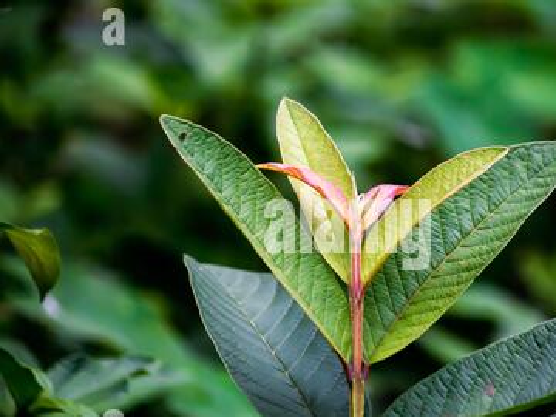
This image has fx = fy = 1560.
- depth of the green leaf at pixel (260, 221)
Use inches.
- 17.4 in
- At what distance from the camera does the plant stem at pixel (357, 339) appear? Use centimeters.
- 44.6 cm
